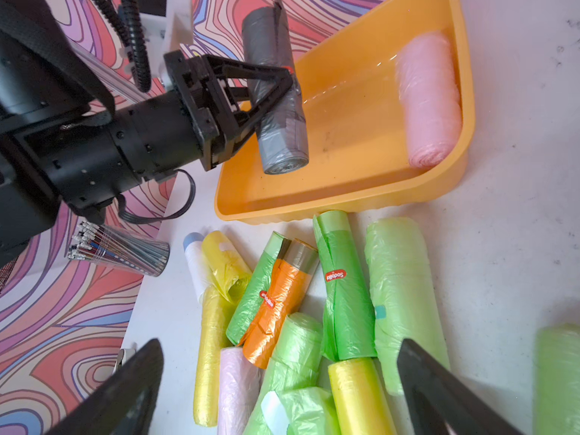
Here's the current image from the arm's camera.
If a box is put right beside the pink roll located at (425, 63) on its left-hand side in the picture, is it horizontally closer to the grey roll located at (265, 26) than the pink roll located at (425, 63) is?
yes
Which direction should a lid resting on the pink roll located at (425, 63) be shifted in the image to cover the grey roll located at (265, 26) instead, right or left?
left
